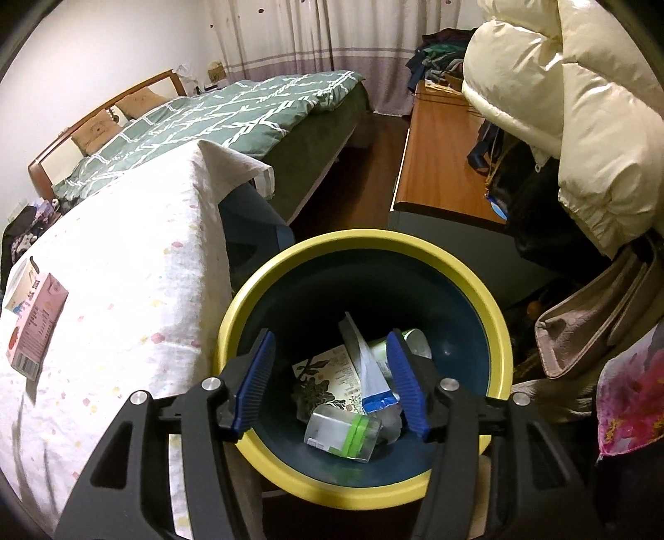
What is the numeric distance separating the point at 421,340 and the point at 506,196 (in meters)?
0.358

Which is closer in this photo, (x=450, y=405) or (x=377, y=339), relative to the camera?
(x=450, y=405)

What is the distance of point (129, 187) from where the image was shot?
0.859 ft

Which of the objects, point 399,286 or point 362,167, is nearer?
point 399,286

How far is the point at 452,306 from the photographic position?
22.3 cm

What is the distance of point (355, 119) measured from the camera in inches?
58.80

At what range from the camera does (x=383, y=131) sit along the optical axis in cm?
211.1

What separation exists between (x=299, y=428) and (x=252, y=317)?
0.140 m

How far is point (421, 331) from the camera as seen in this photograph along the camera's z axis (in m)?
0.281

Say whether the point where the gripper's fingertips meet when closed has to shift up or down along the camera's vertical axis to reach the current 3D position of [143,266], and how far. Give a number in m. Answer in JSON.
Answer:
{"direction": "up", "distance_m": 0.041}

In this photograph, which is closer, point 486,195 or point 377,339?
point 377,339

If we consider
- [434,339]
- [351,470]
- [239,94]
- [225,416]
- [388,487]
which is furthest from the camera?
[239,94]

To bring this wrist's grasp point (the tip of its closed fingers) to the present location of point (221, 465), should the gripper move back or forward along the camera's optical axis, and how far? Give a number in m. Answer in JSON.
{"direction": "back", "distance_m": 0.084}

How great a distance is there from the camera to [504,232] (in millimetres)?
415

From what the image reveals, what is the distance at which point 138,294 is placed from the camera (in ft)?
0.520

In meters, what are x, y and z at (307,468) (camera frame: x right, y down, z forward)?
(-0.017, 0.154, 0.156)

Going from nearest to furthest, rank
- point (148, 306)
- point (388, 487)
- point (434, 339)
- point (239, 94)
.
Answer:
point (388, 487) → point (148, 306) → point (434, 339) → point (239, 94)

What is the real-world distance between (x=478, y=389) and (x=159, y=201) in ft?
1.183

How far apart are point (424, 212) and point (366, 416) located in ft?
1.248

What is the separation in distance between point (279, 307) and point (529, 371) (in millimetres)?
459

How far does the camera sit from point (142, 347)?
0.431ft

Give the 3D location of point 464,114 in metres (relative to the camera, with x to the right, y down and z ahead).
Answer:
(0.595, -0.696, 0.851)

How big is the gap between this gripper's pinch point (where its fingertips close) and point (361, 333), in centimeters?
19.6

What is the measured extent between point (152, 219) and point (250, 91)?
1.785 meters

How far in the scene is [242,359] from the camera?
0.092 metres

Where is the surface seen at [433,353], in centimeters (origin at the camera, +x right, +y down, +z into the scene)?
(12.1, 9.5, 27.1)

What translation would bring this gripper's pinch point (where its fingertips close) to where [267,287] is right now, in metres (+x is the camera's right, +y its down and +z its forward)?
(-0.058, -0.023, 0.097)
